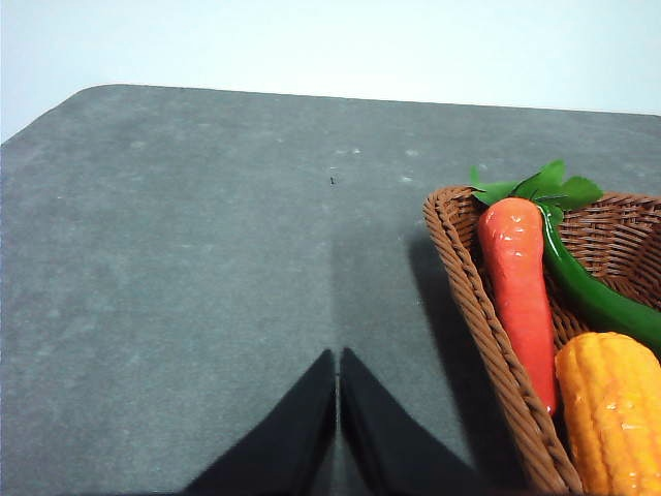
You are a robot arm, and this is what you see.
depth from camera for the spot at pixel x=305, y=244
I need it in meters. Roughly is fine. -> ~0.38m
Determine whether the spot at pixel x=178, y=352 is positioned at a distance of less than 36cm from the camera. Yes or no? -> yes
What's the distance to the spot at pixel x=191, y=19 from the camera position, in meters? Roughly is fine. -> ~0.65m
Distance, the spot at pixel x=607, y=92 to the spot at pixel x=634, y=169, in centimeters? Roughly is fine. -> ~24cm
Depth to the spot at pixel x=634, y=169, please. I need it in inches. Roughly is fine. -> ~22in
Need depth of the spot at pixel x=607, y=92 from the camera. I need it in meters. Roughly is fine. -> ~0.74m
